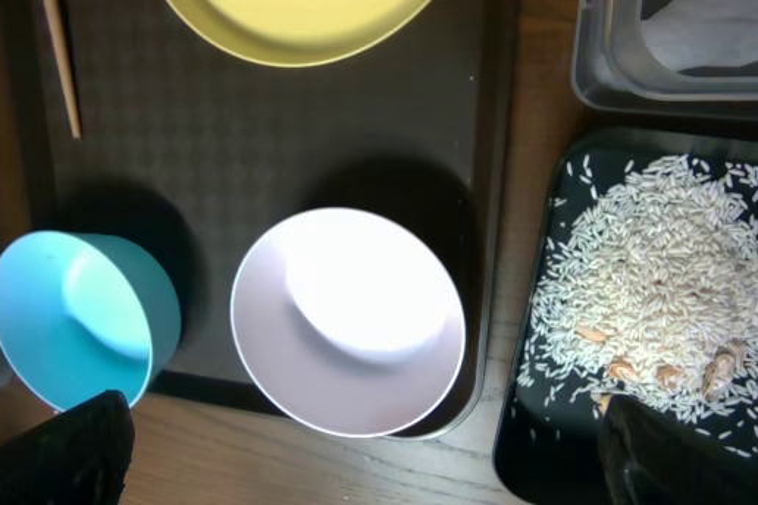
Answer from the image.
- Grasp planning: width of the white bowl seen at (350,320) (centimetres)?
- around 11.9 centimeters
- Compute the norm of the vector from the chopstick seen at (65,56) to the light-blue bowl seen at (85,309). Use centimetres.
- around 16.6 centimeters
- Range to the chopstick (centimetres)?
- around 29.3 centimeters
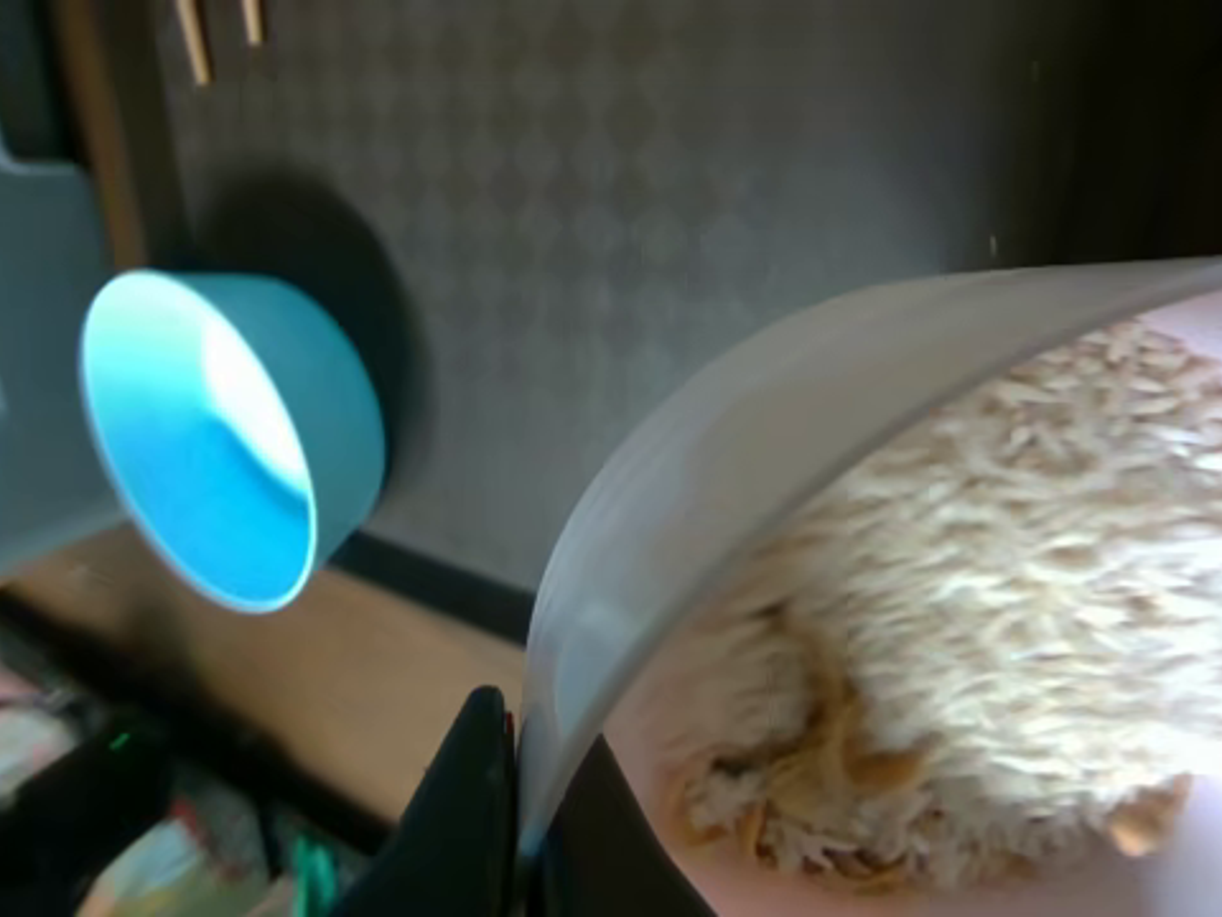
- Grasp planning: width of the light-blue bowl (centimetres)?
- around 11.5 centimeters
- Range to the light-blue bowl (centimetres)?
- around 32.3 centimeters
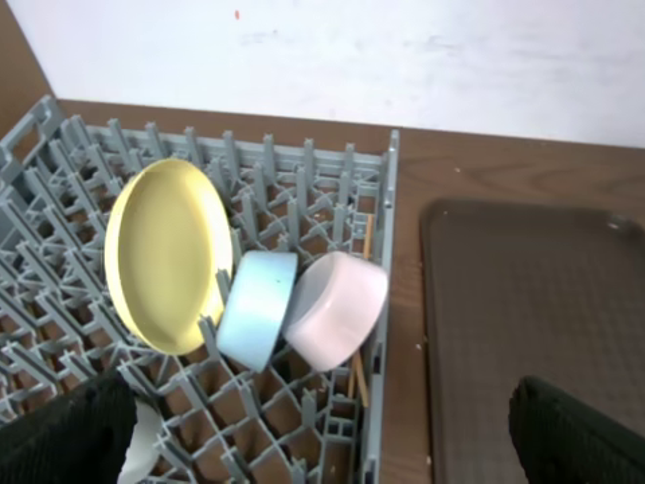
- Range to the light-blue bowl (centimetres)?
- around 36.8 centimeters
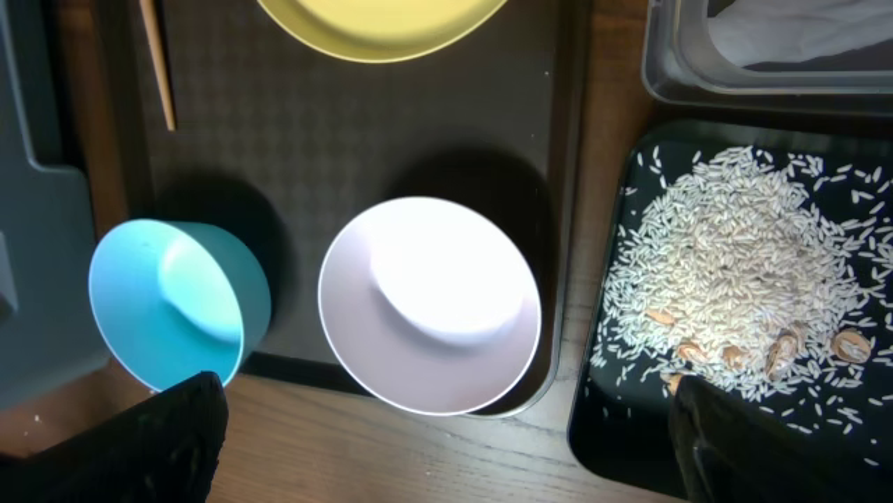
- Range to the light-blue bowl seen at (177,280) (centimetres)?
- around 33.2 centimeters
